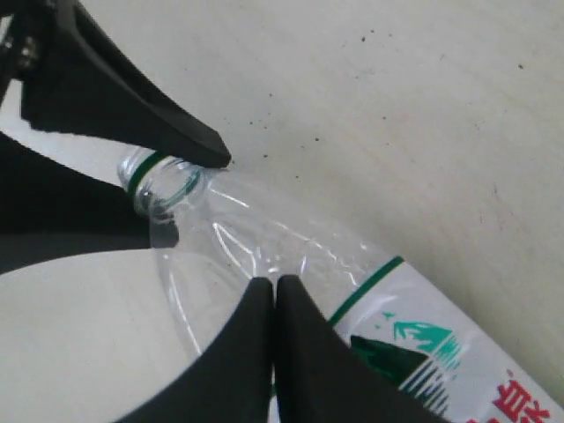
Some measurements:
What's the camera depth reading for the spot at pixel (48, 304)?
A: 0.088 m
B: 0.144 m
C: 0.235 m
C
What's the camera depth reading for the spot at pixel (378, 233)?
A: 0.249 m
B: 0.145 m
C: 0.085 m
B
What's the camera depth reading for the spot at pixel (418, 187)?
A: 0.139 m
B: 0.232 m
A
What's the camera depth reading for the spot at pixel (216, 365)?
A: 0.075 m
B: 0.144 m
A
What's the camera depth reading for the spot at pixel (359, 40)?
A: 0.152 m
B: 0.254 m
A
